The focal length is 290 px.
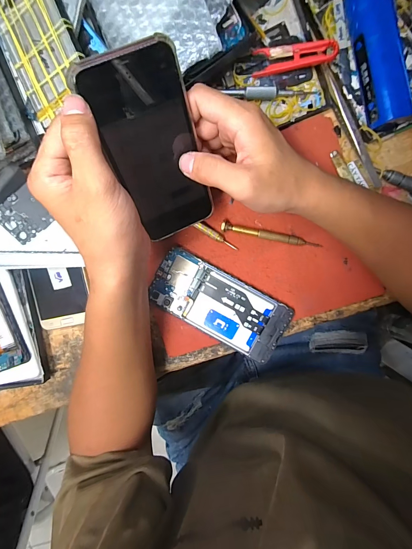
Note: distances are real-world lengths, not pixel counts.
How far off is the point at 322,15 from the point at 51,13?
10.24 inches

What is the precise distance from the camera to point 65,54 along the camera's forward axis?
0.858 feet

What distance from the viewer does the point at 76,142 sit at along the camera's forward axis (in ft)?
0.604

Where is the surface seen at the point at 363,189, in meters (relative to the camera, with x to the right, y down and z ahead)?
(0.141, -0.076, 0.261)

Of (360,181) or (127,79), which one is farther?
(360,181)

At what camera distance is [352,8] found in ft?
0.904

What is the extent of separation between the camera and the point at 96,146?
0.191 metres

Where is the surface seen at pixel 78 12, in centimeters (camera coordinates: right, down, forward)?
(-11.1, -22.8, 25.4)

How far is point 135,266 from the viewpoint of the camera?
238 millimetres

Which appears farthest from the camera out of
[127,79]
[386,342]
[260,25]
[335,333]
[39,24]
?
[386,342]

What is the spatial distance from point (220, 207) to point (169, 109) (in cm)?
12.6

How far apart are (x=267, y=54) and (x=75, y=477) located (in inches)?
18.55

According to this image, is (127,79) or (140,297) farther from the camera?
(140,297)

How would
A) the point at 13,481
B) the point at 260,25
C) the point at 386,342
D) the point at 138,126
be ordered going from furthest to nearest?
1. the point at 386,342
2. the point at 13,481
3. the point at 260,25
4. the point at 138,126

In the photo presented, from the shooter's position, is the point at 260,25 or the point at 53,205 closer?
the point at 53,205

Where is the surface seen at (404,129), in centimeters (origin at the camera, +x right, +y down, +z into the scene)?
(20.7, -15.1, 30.4)

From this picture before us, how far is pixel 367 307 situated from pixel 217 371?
26.6cm

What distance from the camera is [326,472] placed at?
0.757 ft

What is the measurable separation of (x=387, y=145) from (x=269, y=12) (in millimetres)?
186

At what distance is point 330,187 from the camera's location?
0.817 feet

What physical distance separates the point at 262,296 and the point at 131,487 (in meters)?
0.226

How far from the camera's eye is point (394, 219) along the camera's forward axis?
0.253 metres

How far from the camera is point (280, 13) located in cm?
30.4
